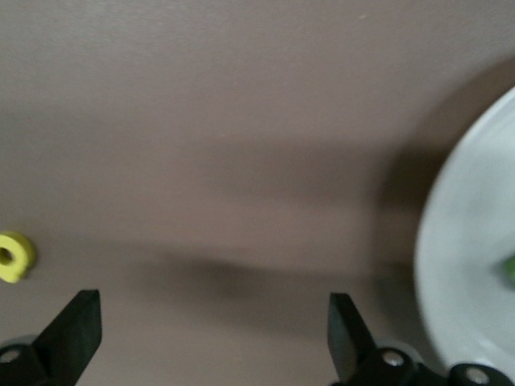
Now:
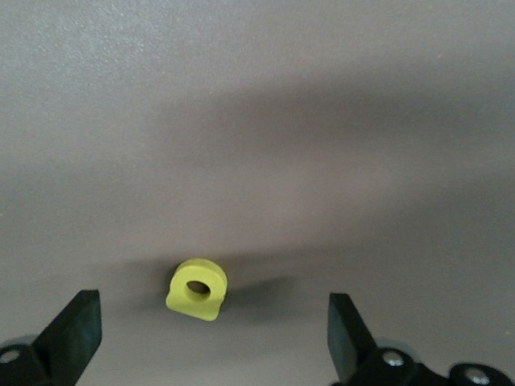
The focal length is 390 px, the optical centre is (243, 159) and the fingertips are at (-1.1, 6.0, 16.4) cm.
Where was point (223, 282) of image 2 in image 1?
[26, 253]
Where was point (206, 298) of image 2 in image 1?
[10, 264]
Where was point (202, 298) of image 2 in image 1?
[7, 263]
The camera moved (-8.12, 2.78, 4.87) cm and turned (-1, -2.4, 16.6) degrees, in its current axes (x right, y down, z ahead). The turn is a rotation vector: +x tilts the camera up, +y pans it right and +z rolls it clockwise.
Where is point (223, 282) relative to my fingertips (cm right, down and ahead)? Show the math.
Same point in image 1: (26, 253)
Lens distortion: small
Without the rotation = (26, 253) rotated by (1, 2.4, -16.6) degrees = (81, 298)
Parallax in x = 81 - 223 = -142 px
Pixels from centre = 81 - 243 = -162 px
Depth = (focal length * move right - pixels from centre * move ahead) / parallax = (390 * (-8.12) - (-162) * 4.87) / (-142) = (-3166.8 - (-788.94)) / (-142) = -2377.86 / (-142) = 16.7 cm
Right of the camera = (x - centre x) * depth / focal length = (223 - 243) * 16.7 / 390 = -0.9 cm
Down from the camera = (y - centre y) * depth / focal length = (282 - 159) * 16.7 / 390 = 5.3 cm
From the fingertips = (right, down, depth) - fingertips = (-0.9, 5.3, 16.7) - (-1.1, 6.0, 16.4) = (0.2, -0.7, 0.3) cm
Between the fingers? yes
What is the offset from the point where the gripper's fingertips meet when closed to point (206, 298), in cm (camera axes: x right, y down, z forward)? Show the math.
Same point in image 1: (10, 264)
Lens distortion: small
Without the rotation = (10, 264) rotated by (1, 2.4, -16.6) degrees = (70, 313)
Parallax in x = 70 - 206 = -136 px
Pixels from centre = 70 - 243 = -173 px
Depth = (focal length * move right - pixels from centre * move ahead) / parallax = (390 * (-8.12) - (-173) * 4.87) / (-136) = (-3166.8 - (-842.51)) / (-136) = -2324.29 / (-136) = 17.1 cm
Right of the camera = (x - centre x) * depth / focal length = (206 - 243) * 17.1 / 390 = -1.6 cm
Down from the camera = (y - centre y) * depth / focal length = (298 - 159) * 17.1 / 390 = 6.1 cm
From the fingertips = (right, down, depth) - fingertips = (-1.6, 6.1, 17.1) - (-1.1, 6.0, 16.4) = (-0.5, 0.1, 0.7) cm
Between the fingers? maybe
